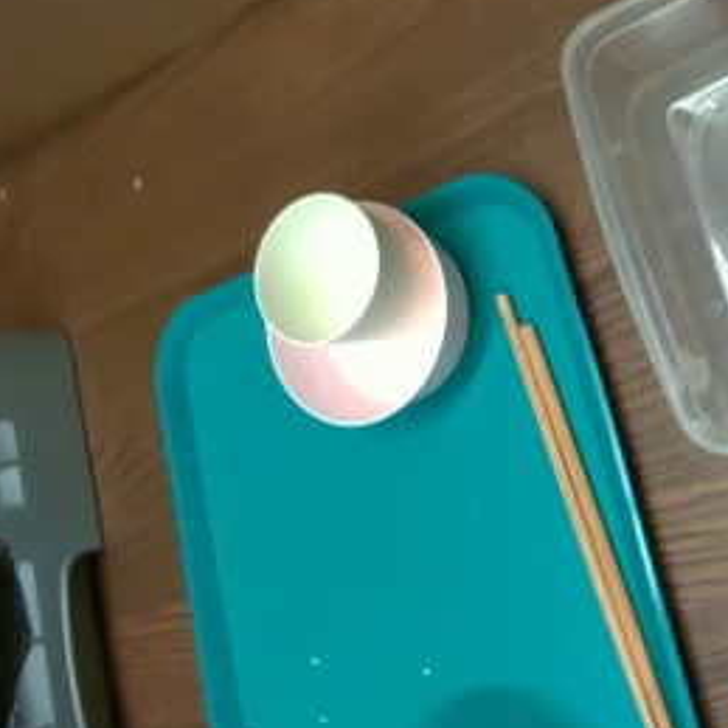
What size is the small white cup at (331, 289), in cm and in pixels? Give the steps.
Physical size ≈ 7.3 cm
Edges: (331, 195), (331, 341)
Size in the image = 341 − 195 = 146 px
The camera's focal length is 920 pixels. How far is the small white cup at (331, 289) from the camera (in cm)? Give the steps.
Depth = focal length × physical size / size in the image = 920 × 7.3 / 146 = 46.0 cm
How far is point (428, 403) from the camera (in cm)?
51.7
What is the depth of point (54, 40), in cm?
61.5
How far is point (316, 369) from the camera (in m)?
0.50
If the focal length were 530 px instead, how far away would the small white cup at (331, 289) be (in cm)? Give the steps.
Depth = focal length × physical size / size in the image = 530 × 7.3 / 146 = 26.5 cm
